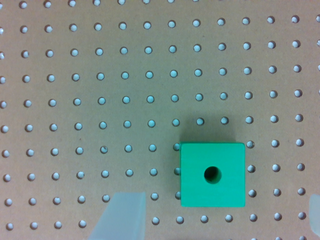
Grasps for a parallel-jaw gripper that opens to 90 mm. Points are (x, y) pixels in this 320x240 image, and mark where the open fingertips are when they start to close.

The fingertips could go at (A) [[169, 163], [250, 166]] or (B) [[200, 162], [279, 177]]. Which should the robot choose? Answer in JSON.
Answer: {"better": "A", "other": "finger_hits_object"}

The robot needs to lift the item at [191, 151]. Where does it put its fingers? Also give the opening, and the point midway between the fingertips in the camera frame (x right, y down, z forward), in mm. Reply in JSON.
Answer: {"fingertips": [[168, 170], [250, 170]], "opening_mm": 83, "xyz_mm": [50, 52, 313]}

